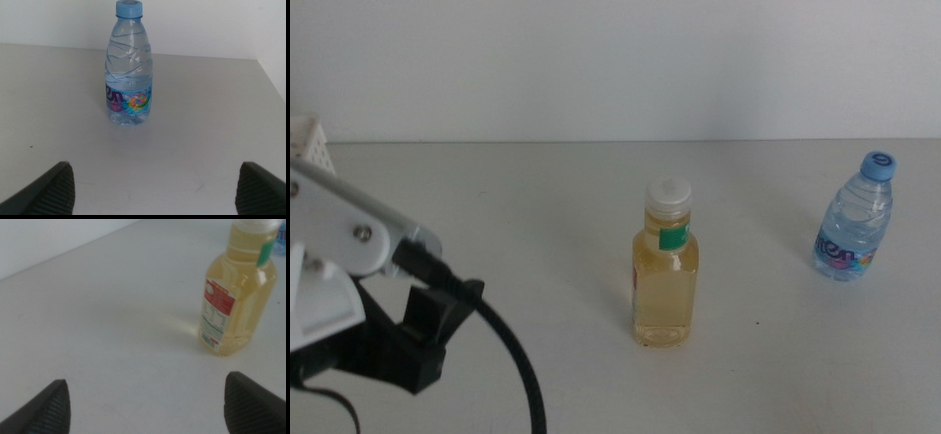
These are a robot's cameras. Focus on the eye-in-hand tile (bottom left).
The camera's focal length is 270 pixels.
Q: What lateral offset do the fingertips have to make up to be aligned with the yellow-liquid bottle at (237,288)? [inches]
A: 3.5 to the right
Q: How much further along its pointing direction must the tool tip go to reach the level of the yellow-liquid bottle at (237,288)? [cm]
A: 15.7
